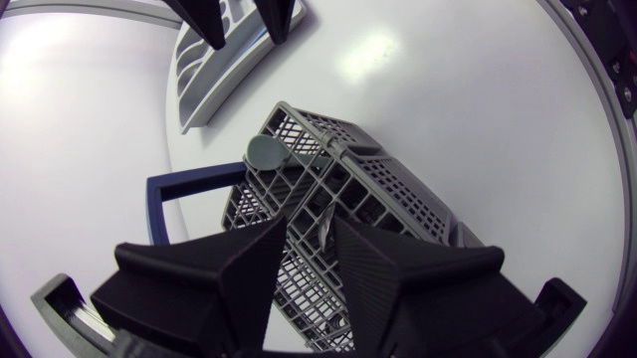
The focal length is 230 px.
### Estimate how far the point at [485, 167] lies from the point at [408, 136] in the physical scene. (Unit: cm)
8.8

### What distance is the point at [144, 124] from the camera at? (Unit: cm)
62.9

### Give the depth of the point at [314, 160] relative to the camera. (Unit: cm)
15.0

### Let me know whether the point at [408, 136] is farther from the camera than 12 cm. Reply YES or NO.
YES.

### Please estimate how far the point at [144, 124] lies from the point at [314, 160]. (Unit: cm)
76.1

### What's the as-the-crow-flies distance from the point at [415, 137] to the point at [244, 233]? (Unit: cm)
19.8

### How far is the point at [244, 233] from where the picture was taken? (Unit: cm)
7.5

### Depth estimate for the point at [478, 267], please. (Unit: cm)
3.8

